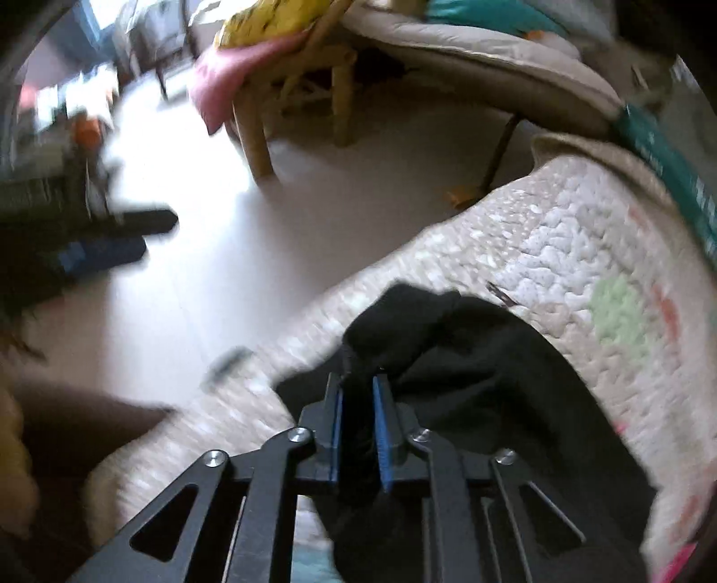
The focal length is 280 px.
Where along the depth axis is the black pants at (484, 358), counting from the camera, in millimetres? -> Estimated at 124 millimetres.
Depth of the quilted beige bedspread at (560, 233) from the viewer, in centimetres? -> About 17.5 centimetres.
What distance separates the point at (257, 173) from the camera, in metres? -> Approximately 0.624 metres.
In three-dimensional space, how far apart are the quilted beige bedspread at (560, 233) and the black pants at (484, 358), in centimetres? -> roughly 14.6 centimetres
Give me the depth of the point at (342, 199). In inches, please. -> Approximately 24.0 inches.
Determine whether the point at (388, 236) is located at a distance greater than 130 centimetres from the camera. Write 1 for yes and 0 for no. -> 0
